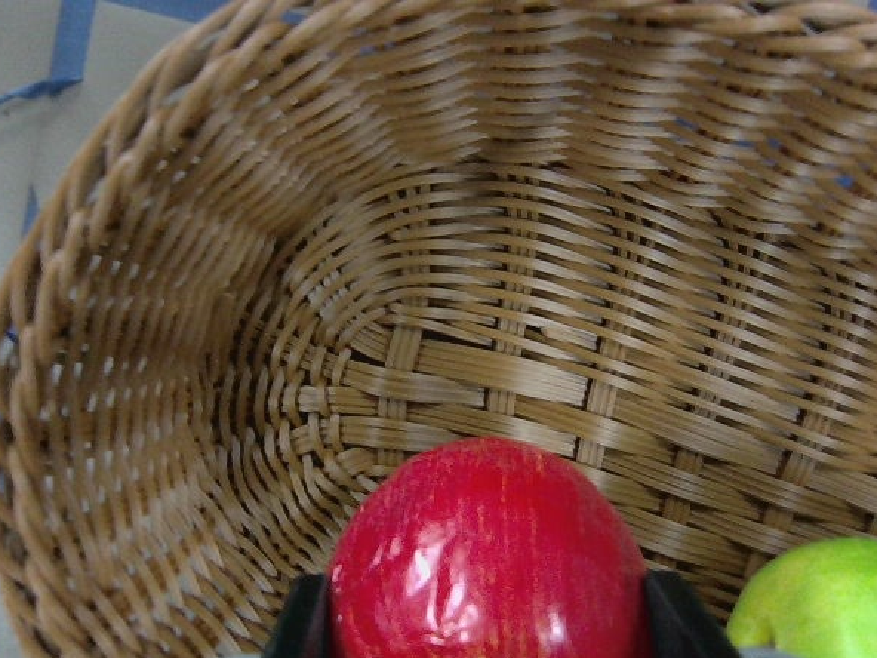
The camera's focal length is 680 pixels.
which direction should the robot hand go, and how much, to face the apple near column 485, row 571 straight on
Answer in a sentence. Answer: The planar move that aligns the end effector with the apple near column 485, row 571 is 0.002 m to the left and 0.020 m up.
